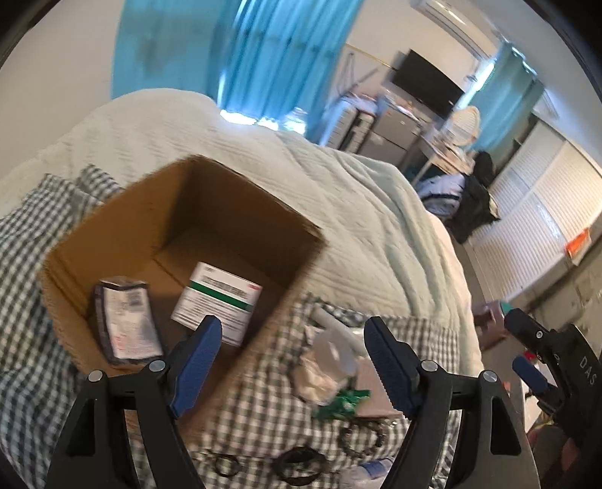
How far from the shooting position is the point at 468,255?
2334 millimetres

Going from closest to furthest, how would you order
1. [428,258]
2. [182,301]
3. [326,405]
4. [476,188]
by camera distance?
[182,301]
[326,405]
[428,258]
[476,188]

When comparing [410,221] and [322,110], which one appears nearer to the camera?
[410,221]

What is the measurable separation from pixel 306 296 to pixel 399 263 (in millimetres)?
263

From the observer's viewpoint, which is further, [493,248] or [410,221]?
[493,248]

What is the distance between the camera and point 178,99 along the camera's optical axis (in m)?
0.55

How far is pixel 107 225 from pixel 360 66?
95.55 inches

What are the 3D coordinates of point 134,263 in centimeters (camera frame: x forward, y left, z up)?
(28.4, 25.1, -2.5)

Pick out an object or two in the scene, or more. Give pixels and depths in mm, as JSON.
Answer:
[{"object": "white carton", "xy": [216, 301], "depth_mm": 234}, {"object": "dark-edged packet", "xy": [125, 319], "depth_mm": 223}]

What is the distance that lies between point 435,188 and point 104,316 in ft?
7.31

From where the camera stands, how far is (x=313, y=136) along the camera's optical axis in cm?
221.6

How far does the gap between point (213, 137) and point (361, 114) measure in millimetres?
1662

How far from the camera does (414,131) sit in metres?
1.87

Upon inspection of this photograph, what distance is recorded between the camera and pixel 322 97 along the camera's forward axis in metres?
2.01

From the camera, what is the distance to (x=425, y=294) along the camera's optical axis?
1.613 ft

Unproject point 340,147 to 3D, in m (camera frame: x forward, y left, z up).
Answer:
(2.020, -0.372, 0.914)

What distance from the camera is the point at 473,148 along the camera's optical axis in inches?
83.00

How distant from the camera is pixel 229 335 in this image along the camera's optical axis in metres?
0.22
